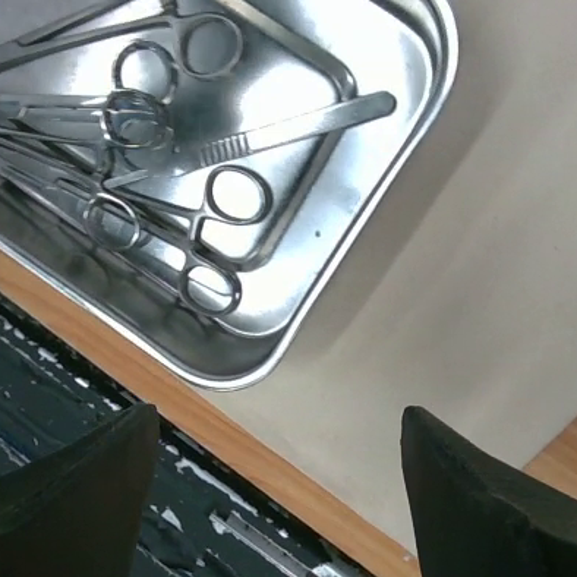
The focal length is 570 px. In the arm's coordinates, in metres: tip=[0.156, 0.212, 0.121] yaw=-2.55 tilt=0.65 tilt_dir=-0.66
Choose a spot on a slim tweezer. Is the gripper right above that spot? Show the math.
Slim tweezer: at (278, 132)
Spot straight below the gripper: (342, 333)
Error right in the image ≈ -0.027 m
Error up in the image ≈ 0.082 m
Image right, in the arm's axes = (cos(yaw), sin(yaw)) = (cos(-2.55), sin(-2.55)) = (-0.830, -0.558)
Image up, in the arm's axes = (-sin(yaw), cos(yaw)) = (0.558, -0.830)
Move = error right × image right + error up × image up = -0.027 × (-0.830, -0.558) + 0.082 × (0.558, -0.830) = (0.068, -0.053) m
Target = tip + move = (0.156, 0.212) + (0.068, -0.053) = (0.224, 0.159) m
Length of the move = √(0.068² + (-0.053)²) = 0.086 m
Lined up (within 0.02 m)? 0.086 ≥ 0.02, so no
